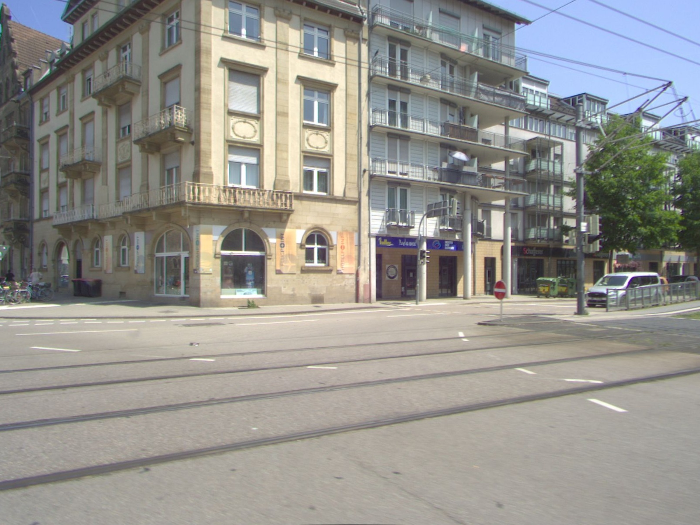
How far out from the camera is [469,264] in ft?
93.8

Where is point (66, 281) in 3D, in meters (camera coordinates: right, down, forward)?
(-21.29, 1.42, 32.23)

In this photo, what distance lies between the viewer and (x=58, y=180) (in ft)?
103

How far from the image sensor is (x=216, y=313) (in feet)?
61.6

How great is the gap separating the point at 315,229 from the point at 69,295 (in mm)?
16632

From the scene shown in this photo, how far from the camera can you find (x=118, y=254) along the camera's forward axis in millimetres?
25495

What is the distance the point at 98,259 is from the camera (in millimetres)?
28014

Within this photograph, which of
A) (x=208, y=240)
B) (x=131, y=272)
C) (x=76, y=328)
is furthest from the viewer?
(x=131, y=272)

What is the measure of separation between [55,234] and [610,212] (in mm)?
41028

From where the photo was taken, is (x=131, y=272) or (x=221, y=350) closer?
(x=221, y=350)

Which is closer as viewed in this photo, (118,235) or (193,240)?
(193,240)

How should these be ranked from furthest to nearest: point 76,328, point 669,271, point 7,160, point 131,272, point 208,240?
point 669,271 → point 7,160 → point 131,272 → point 208,240 → point 76,328

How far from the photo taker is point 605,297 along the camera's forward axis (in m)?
21.5

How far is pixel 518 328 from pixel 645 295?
1089 centimetres

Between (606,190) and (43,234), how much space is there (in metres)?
43.1

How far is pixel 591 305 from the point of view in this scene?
22433mm

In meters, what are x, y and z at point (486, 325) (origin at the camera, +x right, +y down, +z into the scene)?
(4.14, 1.86, 13.05)

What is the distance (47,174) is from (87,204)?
1065 cm

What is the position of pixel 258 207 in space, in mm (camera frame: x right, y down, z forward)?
(-4491, -2608, 21122)

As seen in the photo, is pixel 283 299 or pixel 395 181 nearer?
pixel 283 299

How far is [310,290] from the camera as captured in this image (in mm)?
22803

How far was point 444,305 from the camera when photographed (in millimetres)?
24454

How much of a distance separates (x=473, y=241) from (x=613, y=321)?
54.0 feet
